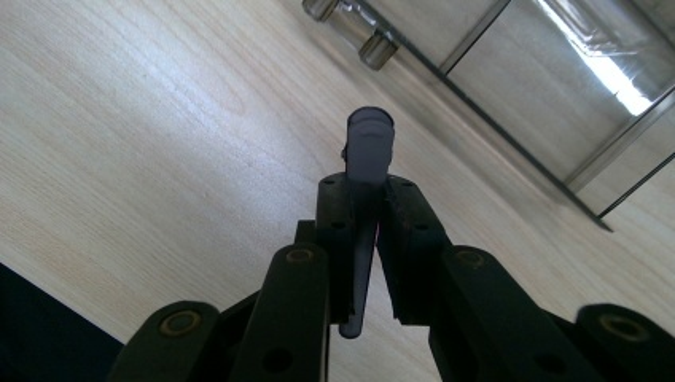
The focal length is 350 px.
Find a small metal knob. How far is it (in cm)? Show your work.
Pixel: (379, 48)
Opposite edges: (366, 64), (387, 38)
Span in the image = √((387 - 366)² + (64 - 38)²) = 33 px
Real span ≈ 1.1 cm
Distance from the camera = focal length × real span / span in the image = 350 × 1.1 / 33 = 11.7 cm
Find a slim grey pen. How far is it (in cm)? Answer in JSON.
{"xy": [368, 147], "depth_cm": 8.5}
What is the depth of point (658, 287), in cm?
15.8
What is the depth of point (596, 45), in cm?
13.1
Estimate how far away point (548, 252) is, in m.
0.155
